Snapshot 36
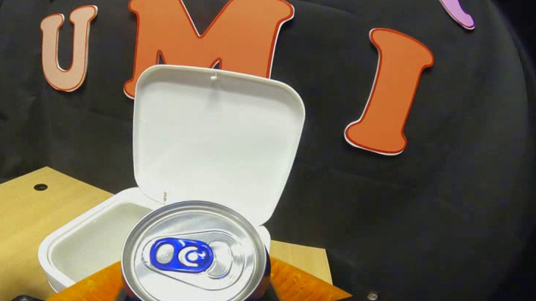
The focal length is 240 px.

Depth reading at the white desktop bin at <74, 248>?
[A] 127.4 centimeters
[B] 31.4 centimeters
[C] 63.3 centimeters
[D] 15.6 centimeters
D
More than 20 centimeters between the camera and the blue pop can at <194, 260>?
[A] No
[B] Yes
A
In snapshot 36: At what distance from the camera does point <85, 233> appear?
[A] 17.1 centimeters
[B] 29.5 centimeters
A
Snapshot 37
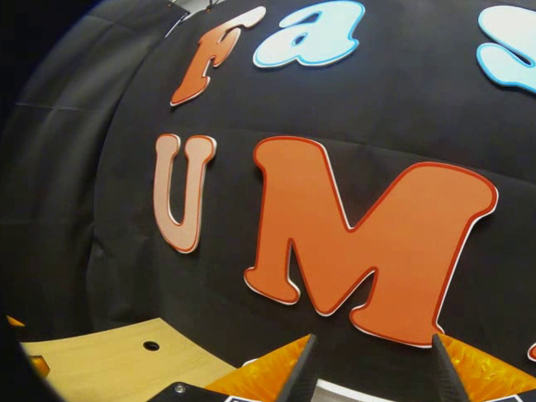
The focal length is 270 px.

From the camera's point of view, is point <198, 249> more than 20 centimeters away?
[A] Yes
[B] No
A
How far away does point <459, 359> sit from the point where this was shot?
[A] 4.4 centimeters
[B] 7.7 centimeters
B
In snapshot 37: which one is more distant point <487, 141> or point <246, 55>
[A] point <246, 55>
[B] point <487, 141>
A
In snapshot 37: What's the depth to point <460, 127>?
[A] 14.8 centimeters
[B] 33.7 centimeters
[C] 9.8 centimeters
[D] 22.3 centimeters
D
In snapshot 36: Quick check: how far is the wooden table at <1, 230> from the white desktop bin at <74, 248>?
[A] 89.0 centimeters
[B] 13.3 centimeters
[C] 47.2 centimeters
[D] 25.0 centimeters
C
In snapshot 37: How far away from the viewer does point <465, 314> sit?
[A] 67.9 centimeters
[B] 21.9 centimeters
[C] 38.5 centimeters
B
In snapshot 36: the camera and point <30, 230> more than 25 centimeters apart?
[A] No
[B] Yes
B
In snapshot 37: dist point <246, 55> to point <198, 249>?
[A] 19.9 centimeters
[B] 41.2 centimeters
B
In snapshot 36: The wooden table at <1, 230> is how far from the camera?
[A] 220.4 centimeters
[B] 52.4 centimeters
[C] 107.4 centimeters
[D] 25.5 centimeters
D
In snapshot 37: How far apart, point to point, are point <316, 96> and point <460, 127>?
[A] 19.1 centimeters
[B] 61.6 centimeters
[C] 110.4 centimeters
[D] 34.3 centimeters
A
